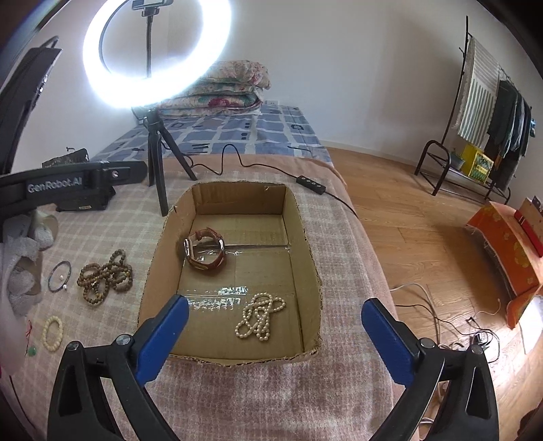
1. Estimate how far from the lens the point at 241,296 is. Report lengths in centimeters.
25.2 cm
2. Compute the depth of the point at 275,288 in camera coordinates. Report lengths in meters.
0.265 m
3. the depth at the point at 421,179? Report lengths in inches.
55.9 in
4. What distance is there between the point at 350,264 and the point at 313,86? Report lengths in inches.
59.5 in
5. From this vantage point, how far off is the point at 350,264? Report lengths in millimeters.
304 mm
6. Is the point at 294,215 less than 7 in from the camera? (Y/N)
N
